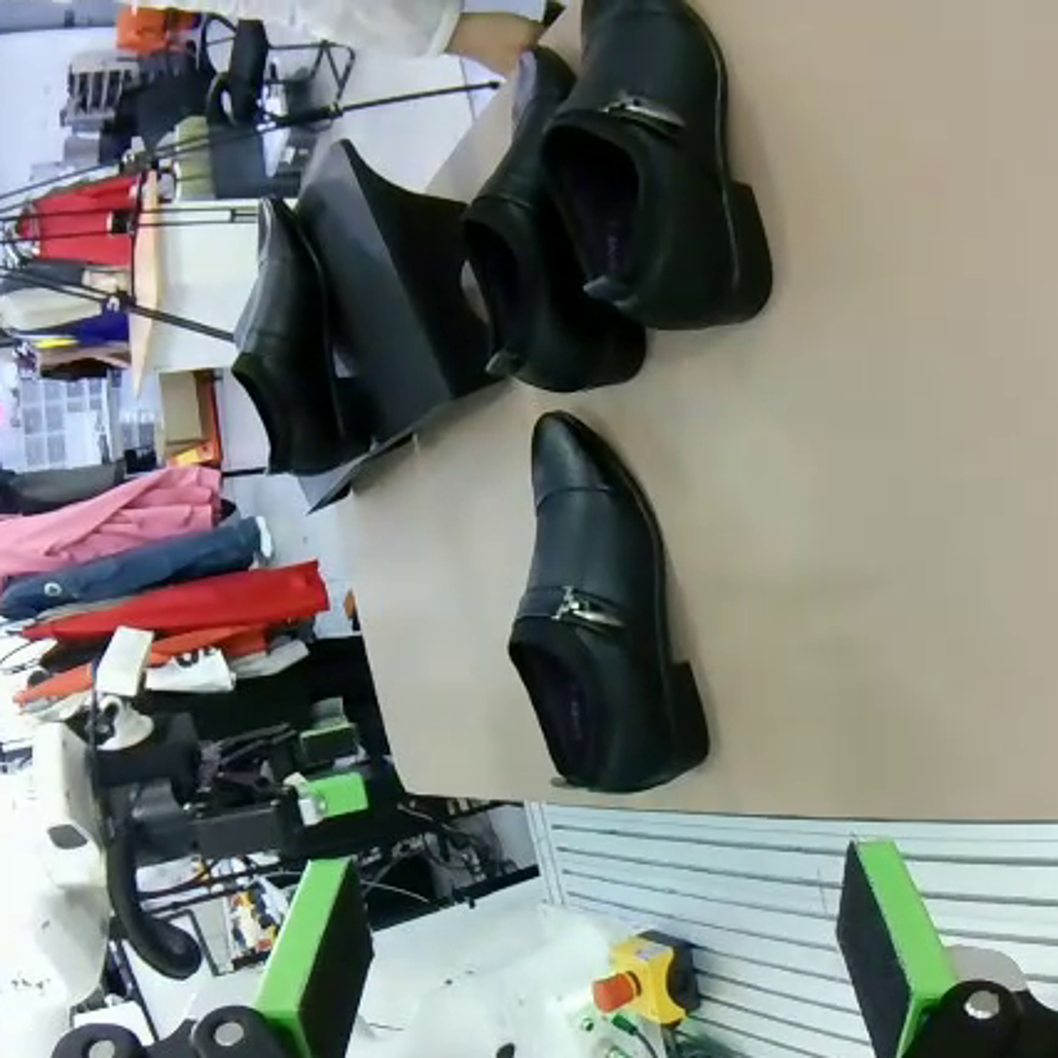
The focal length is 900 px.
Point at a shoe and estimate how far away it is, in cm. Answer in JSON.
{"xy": [619, 709], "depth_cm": 56.4}
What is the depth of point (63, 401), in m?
5.052
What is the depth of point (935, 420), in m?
0.405
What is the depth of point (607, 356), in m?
0.560
